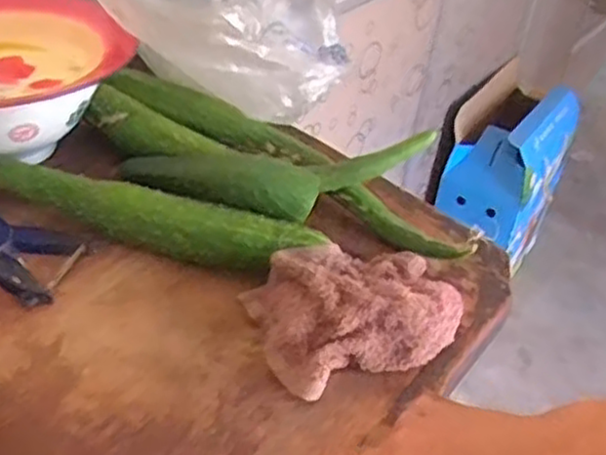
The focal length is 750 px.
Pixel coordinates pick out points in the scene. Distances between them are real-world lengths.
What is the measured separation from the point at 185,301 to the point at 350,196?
16.8 centimetres

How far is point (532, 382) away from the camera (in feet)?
4.524

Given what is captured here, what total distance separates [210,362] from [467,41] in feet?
3.723

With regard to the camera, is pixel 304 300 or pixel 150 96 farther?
pixel 150 96

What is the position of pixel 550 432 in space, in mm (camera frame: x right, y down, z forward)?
(107, 88, 324)

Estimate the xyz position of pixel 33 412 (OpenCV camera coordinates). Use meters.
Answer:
(-0.171, 0.117, 0.477)

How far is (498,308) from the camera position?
60.0cm

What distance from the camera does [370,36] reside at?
1017 mm

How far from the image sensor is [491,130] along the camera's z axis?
4.678 feet

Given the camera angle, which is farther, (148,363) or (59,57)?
(59,57)

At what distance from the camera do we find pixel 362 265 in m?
0.584

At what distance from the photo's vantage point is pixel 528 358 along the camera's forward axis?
4.820ft

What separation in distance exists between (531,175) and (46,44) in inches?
41.56

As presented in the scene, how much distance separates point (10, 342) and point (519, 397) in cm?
107.0

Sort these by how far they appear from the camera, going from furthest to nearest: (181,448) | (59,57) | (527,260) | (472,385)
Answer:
(527,260) → (472,385) → (59,57) → (181,448)

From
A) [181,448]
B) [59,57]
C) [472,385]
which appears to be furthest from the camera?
[472,385]

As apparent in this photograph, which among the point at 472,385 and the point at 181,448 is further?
the point at 472,385

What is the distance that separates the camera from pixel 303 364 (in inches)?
20.26

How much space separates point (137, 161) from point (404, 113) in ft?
2.234

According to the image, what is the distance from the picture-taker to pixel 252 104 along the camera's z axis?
59.1 cm

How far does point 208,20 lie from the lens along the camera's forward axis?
624 millimetres

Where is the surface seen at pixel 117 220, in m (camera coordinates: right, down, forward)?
(-0.142, -0.006, 0.575)

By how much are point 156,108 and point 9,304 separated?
0.823 feet
